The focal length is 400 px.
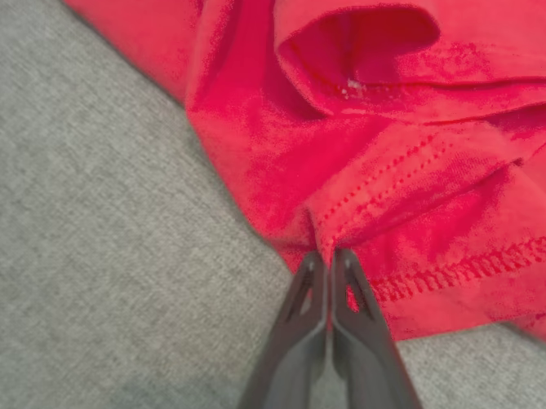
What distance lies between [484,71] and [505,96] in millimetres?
10

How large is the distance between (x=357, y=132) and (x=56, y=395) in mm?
100

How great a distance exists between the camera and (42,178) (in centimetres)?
11.5

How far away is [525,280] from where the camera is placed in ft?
0.298

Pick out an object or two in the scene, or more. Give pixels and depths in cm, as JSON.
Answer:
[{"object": "hem", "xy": [485, 262], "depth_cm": 9.4}]

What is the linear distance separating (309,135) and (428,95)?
1.61 inches

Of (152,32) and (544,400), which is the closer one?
(544,400)

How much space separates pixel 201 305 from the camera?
0.348 feet

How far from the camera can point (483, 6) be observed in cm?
13.3

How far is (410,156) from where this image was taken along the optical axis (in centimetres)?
9.7

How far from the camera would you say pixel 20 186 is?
11.5 cm

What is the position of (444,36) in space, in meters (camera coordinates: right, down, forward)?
(0.053, -0.052, 0.123)

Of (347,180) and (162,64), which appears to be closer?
(347,180)

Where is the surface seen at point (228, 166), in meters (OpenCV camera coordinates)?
(-0.012, -0.010, 0.110)

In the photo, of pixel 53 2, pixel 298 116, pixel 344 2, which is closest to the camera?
pixel 344 2

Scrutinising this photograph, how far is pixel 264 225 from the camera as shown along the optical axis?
0.351ft

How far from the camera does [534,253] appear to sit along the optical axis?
9.1cm
